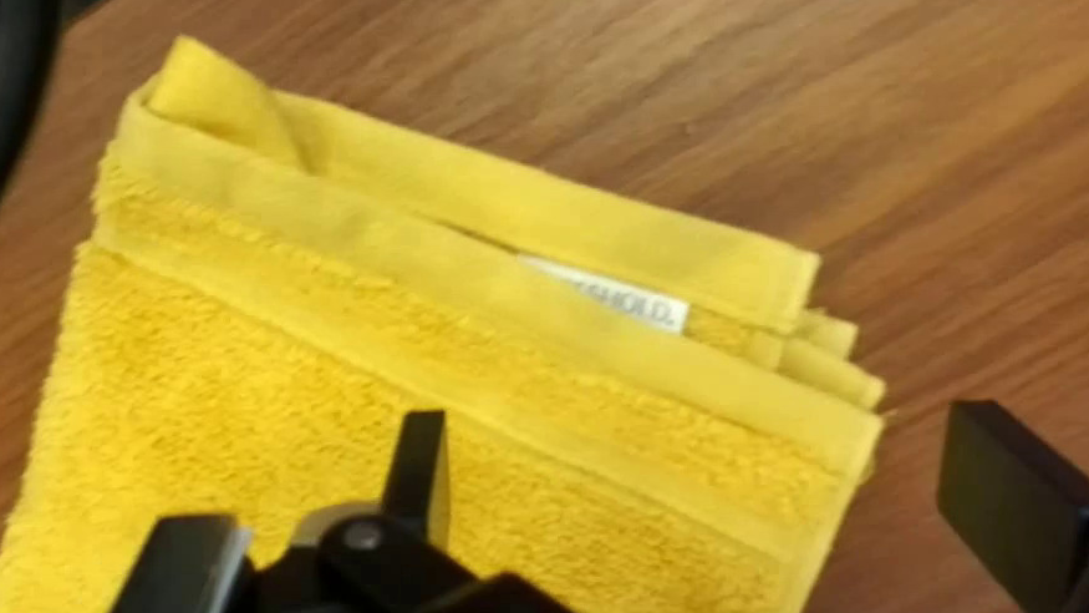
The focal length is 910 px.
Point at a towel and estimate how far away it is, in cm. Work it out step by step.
Position in the image: (321, 289)
Edge pixels: (56, 348), (803, 603)
Size in the image = sqrt((803 - 56)^2 + (603 - 348)^2) = 789 px
Actual size: about 17.8 cm
Distance from the camera = focal length * actual size / size in the image = 910 * 17.8 / 789 = 20.5 cm
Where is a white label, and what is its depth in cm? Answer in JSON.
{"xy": [636, 302], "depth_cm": 19.2}
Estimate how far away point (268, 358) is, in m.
0.207
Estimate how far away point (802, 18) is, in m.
0.217
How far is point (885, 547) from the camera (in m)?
0.226
